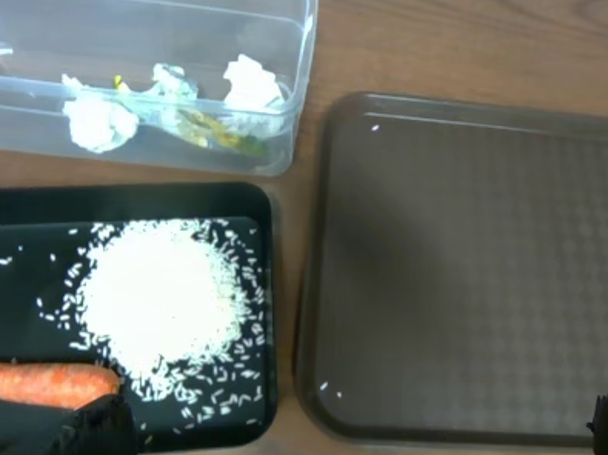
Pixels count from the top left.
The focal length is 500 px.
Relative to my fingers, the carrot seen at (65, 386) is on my left.
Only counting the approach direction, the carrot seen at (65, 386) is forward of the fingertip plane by 0.173 m.
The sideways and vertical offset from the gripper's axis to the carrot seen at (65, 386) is 0.189 m left and 0.150 m down.
